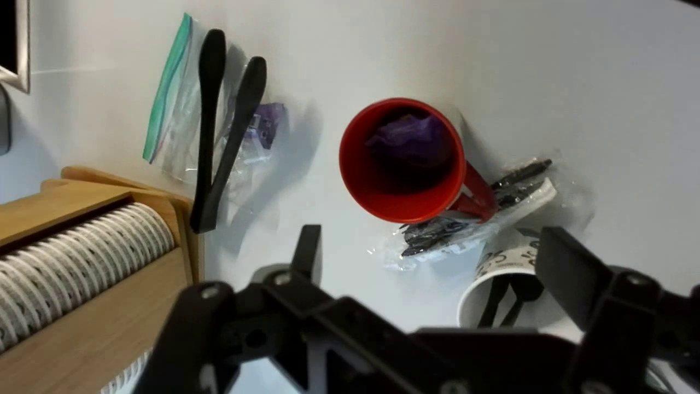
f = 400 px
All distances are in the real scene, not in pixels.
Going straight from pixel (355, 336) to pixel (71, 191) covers 509 millimeters.
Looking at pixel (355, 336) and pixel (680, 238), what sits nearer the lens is pixel (355, 336).
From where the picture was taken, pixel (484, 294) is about 324 millimeters away.
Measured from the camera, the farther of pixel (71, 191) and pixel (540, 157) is pixel (71, 191).
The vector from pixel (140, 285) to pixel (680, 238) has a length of 510 millimeters.
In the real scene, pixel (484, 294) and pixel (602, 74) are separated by 194 millimeters, point to point.
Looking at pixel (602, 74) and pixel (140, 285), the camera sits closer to pixel (602, 74).
